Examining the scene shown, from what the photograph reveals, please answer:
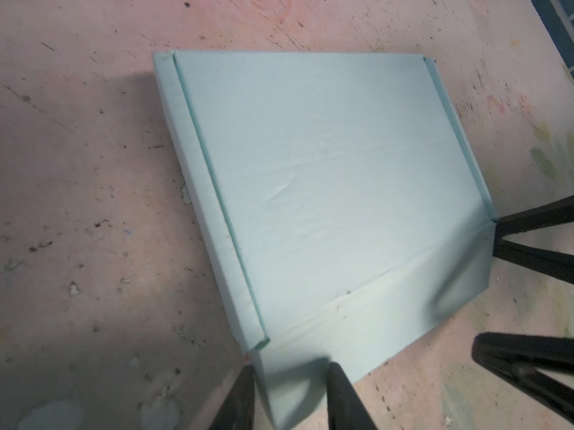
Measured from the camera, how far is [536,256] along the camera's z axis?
0.469ft

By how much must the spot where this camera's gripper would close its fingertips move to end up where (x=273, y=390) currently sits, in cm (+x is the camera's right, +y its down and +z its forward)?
(-0.5, 0.0, -0.8)

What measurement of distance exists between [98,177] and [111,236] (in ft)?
0.086

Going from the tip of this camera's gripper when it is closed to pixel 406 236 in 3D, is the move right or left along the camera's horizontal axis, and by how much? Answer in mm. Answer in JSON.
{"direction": "right", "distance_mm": 59}

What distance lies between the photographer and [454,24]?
26.7 centimetres

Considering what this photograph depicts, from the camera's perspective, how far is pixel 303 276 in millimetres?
92

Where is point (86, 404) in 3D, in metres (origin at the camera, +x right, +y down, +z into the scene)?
(-0.076, 0.067, 0.087)

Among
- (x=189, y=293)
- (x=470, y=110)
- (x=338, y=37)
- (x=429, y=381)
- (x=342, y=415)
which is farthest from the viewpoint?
(x=470, y=110)

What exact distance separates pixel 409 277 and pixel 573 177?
33.3 cm

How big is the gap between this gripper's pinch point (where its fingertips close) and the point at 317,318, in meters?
0.024

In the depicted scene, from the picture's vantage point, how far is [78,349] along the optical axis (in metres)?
0.091

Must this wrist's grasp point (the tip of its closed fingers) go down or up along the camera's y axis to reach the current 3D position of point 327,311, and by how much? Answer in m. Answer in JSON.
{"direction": "up", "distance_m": 0.023}

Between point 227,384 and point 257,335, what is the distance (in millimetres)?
44

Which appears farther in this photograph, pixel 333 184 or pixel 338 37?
pixel 338 37

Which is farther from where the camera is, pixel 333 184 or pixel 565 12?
pixel 565 12

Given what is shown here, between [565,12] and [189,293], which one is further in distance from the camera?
[565,12]

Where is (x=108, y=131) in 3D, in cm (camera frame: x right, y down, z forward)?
(-8.4, -3.6, 11.7)

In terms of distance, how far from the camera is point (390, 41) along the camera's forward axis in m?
0.218

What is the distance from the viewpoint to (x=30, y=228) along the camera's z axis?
0.318ft

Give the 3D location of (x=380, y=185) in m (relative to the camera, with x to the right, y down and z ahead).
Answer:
(0.046, -0.013, 0.120)

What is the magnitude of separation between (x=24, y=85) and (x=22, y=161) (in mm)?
33

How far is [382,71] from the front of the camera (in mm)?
144

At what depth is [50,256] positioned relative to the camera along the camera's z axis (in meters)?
0.096

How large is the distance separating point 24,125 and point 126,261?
6.8cm

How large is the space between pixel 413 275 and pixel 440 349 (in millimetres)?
77

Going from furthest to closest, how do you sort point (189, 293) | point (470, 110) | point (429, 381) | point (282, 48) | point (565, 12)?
1. point (565, 12)
2. point (470, 110)
3. point (282, 48)
4. point (429, 381)
5. point (189, 293)

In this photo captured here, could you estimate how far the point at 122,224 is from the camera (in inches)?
4.26
